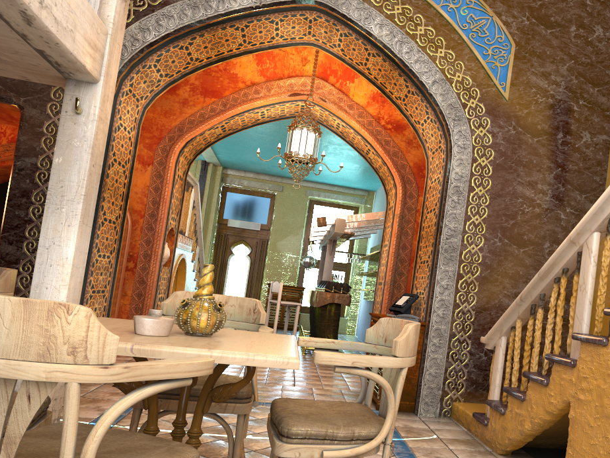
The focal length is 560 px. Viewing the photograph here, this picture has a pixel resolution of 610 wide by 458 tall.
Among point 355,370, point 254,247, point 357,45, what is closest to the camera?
point 355,370

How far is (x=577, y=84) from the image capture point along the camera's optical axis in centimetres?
656

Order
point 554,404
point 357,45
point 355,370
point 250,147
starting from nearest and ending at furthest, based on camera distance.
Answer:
point 355,370
point 554,404
point 357,45
point 250,147

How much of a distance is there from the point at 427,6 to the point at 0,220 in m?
7.50

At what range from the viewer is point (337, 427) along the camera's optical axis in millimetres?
2581

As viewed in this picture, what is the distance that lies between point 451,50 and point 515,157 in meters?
1.46

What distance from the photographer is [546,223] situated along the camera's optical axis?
6382 mm

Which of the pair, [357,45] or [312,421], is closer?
[312,421]

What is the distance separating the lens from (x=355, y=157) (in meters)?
13.4

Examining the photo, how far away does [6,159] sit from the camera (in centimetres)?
948

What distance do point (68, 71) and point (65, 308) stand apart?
2.79 metres

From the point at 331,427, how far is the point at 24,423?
1279 millimetres

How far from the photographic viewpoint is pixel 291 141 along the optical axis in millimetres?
8578

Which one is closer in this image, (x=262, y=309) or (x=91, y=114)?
(x=262, y=309)

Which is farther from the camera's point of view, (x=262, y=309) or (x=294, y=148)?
(x=294, y=148)

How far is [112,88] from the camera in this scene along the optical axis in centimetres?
440

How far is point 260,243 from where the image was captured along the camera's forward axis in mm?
17386

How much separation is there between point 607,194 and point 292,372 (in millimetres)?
5992

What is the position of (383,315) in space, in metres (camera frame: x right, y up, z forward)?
(1.02, -1.12, 7.25)

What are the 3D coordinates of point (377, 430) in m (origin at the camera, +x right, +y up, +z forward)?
(0.35, -0.96, 2.62)

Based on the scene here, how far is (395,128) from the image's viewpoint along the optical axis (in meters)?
9.72

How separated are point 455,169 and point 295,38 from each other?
270cm

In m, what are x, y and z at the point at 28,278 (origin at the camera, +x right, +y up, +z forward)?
(-2.61, -0.51, 6.17)
